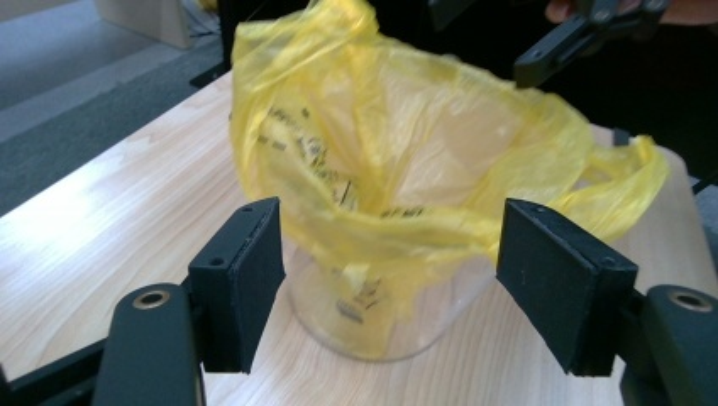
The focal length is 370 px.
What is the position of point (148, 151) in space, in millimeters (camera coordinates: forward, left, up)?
(375, 215, 52)

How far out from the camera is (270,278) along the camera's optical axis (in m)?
0.090

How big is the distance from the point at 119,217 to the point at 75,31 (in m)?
2.058

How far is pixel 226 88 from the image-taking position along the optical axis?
0.469 meters

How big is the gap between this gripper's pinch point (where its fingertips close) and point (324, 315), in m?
0.184

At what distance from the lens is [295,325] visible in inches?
10.70

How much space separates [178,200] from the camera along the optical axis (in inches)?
13.26

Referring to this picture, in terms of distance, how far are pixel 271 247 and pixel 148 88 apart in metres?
1.745

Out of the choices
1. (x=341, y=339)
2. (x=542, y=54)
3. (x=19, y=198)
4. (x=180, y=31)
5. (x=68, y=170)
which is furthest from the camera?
(x=180, y=31)

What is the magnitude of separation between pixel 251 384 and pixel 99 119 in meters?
1.500

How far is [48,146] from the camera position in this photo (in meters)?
1.239

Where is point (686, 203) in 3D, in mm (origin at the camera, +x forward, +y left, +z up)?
(420, -381, -2)

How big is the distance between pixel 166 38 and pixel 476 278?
2018 millimetres

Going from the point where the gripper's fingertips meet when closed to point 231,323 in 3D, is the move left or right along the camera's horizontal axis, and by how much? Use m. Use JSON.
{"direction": "left", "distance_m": 0.035}

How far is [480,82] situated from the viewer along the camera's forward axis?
0.238 m

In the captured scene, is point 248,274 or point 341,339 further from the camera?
point 341,339

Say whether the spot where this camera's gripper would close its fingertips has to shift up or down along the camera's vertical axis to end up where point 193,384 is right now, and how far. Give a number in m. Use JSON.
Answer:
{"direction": "down", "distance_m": 0.017}

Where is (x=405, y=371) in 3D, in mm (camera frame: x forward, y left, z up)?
(259, -34, -120)

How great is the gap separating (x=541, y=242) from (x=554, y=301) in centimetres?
1.3

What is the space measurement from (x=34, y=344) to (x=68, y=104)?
154.2cm

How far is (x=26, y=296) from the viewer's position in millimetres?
262

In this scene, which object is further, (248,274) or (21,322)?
(21,322)

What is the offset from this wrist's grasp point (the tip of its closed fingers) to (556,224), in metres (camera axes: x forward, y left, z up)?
(-0.028, -0.036, 0.002)

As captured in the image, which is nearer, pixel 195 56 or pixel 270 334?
pixel 270 334

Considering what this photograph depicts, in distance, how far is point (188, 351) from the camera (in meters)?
0.054

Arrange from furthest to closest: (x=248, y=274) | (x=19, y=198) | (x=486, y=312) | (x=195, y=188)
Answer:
1. (x=19, y=198)
2. (x=195, y=188)
3. (x=486, y=312)
4. (x=248, y=274)

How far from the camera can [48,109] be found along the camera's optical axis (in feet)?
4.488
